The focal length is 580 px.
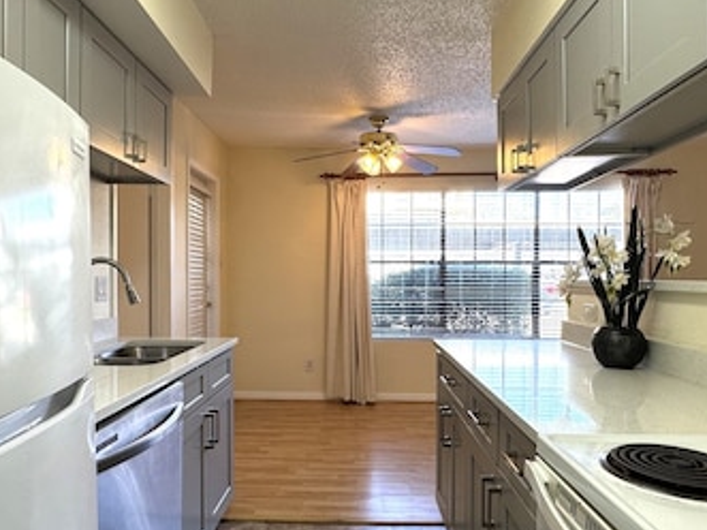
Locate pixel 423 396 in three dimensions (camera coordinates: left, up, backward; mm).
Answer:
(-693, -1327, -5670)

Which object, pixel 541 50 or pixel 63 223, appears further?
pixel 541 50

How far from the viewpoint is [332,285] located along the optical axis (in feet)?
18.7

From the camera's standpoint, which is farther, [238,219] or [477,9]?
[238,219]

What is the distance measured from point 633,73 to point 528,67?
39.3 inches

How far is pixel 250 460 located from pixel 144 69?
2411 mm

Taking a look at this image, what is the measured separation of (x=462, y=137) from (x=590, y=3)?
11.6 feet

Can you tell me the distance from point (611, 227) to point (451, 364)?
3.87 metres

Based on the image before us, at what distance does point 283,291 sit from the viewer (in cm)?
581

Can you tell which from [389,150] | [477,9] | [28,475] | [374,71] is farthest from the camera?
[389,150]

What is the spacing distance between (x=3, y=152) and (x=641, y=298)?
190 cm

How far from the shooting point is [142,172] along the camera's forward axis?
2678 mm

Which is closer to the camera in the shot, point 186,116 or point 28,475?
point 28,475

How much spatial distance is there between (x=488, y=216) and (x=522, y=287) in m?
0.78

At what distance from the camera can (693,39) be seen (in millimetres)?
1304

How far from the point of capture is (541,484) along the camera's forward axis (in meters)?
0.99

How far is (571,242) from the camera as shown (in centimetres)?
574

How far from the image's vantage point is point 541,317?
5.75m

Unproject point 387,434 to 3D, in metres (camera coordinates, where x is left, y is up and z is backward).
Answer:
(-0.26, -1.34, -4.40)

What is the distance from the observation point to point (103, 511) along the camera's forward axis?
126 cm

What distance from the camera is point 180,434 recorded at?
1.87 metres

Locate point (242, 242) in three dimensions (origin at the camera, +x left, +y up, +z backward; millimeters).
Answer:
(1127, 200, -5830)

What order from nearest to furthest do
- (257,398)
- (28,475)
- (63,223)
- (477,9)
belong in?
(28,475), (63,223), (477,9), (257,398)
